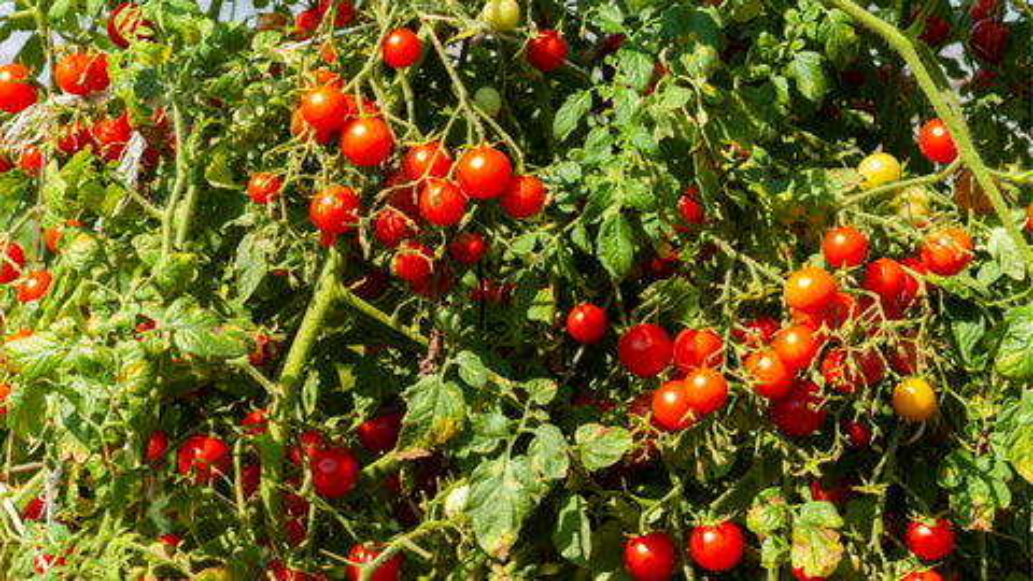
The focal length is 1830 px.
Can you estimate how wide the green stem at (293, 390) actually is? Answer in metres. -> Approx. 0.010 m.
need distance the tomato leaf at (500, 502) to the sunlit tomato at (853, 369)
Answer in metres. -> Approx. 0.182 m.
